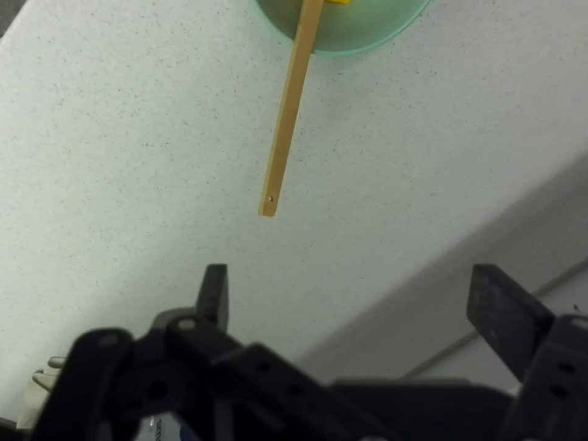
1. How far is the spot at pixel (x=537, y=60) from me, looking through this camera (metres)? Answer in JSON.
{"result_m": 0.516}
2. does the camera sit more than 1.3 m from the spot at pixel (x=377, y=155)
Answer in JSON.
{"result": false}
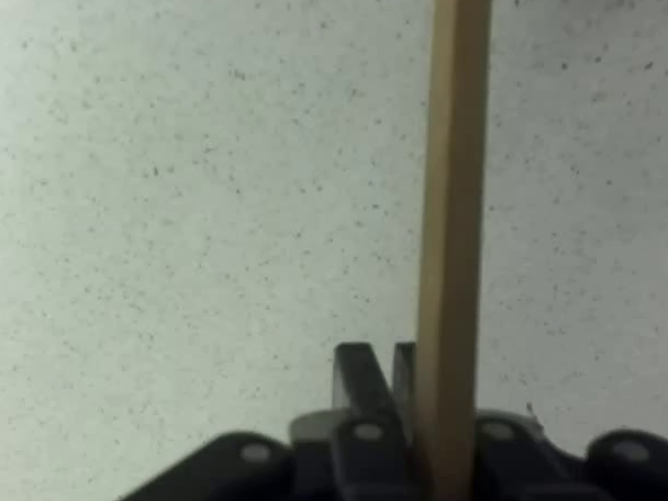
3. How far is the spot at pixel (x=215, y=143) from me, looking through this camera (metres)? Answer in JSON.
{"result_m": 0.300}
4. does the camera sit more than 0.61 m from the spot at pixel (x=422, y=55)
Answer in JSON.
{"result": false}
